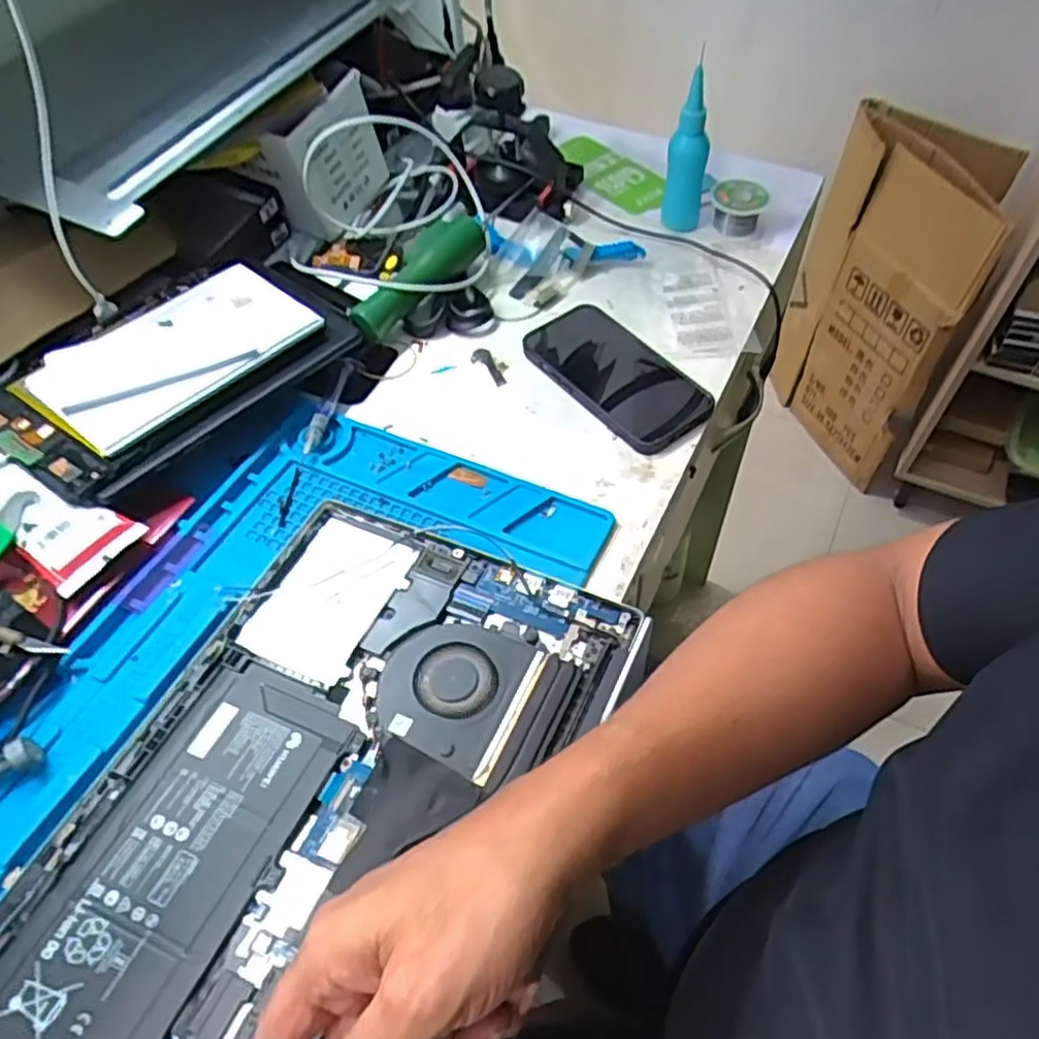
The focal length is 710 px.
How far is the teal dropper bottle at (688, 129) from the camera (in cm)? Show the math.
Edges: (703, 47), (674, 231)
Real size: about 15.2 cm
Size in the image = sqrt((703 - 674)^2 + (231 - 47)^2) = 186 px
Depth = focal length * real size / size in the image = 710 * 15.2 / 186 = 58.0 cm
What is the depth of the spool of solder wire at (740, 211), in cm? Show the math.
Edges: (739, 178), (739, 237)
Real size: about 5.1 cm
Size in the image = 237 - 178 = 59 px
Depth = focal length * real size / size in the image = 710 * 5.1 / 59 = 61.4 cm
